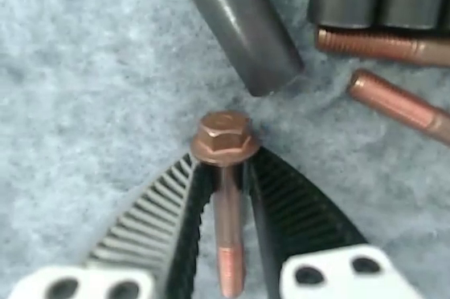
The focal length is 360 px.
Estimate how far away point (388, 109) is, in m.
0.110
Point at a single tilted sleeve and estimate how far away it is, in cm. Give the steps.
Pixel: (245, 25)
Edge pixels: (221, 45), (276, 13)
Size in the image = √((276 - 221)² + (45 - 13)²) = 64 px
True size ≈ 1.7 cm
Distance = focal length · true size / size in the image = 360 · 1.7 / 64 = 9.6 cm
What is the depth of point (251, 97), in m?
0.118
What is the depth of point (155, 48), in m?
0.111
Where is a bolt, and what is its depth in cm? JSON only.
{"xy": [228, 228], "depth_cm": 12.2}
